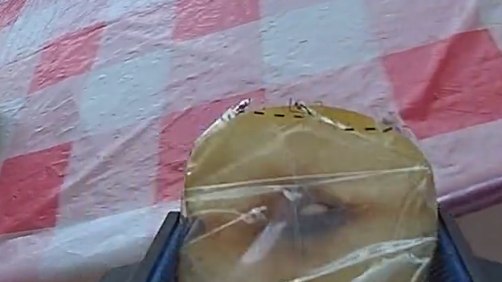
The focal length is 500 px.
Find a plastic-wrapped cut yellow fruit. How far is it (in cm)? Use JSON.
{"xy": [310, 210], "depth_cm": 10.7}
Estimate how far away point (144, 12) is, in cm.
32.0
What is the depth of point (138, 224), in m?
0.200
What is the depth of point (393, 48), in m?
0.237
